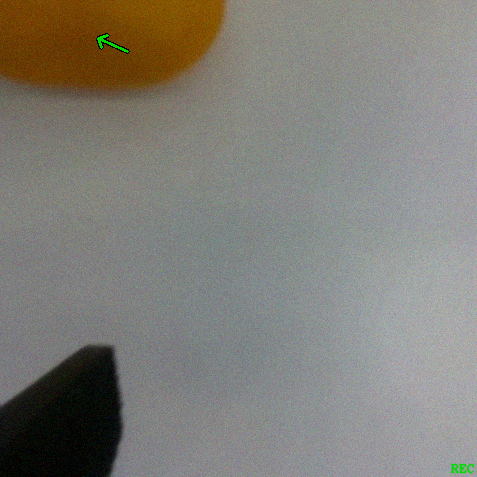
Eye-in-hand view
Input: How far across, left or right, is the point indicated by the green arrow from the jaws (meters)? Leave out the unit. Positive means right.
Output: -0.095
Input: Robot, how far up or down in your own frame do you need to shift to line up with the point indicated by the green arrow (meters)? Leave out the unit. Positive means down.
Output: -0.051
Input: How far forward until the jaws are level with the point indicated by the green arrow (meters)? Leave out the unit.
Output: 0.199
